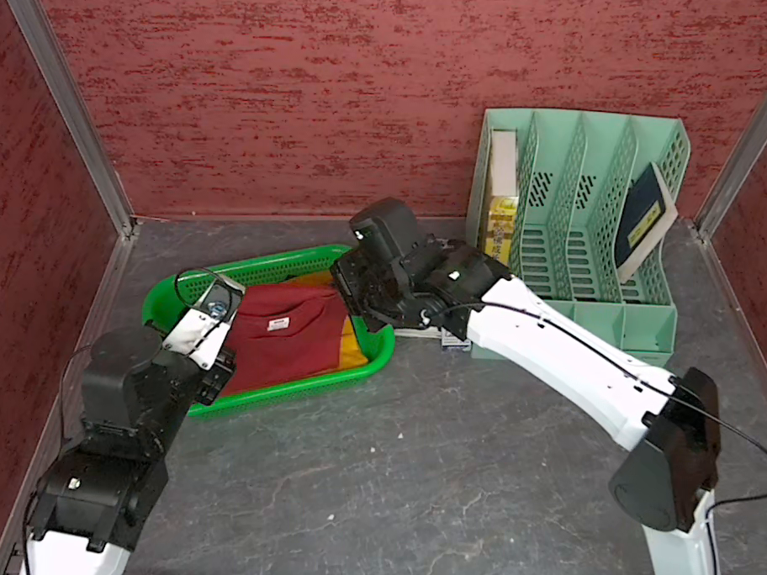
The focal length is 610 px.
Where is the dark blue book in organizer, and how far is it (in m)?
(647, 211), 1.047 m
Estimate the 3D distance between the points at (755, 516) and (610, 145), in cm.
61.8
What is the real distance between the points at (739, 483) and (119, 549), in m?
0.85
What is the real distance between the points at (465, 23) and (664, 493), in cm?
73.3
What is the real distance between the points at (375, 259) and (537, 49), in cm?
54.6
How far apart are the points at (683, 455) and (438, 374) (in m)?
0.54
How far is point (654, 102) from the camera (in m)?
1.06
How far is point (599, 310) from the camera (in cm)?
99.4
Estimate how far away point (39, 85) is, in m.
0.98
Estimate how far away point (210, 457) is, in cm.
91.8
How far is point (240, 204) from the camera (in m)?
1.25
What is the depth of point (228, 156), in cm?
115.7
